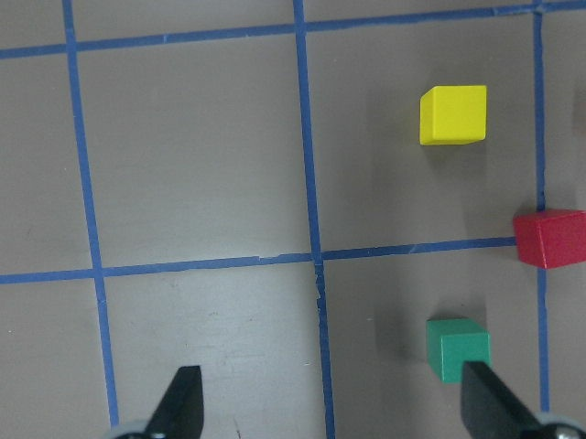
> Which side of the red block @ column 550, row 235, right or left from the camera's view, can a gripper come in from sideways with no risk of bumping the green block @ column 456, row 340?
right
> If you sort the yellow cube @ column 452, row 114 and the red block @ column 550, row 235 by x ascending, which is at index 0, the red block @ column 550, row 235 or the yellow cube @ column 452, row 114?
the yellow cube
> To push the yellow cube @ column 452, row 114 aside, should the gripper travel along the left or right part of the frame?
right
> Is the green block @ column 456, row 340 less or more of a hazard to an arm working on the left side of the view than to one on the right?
less
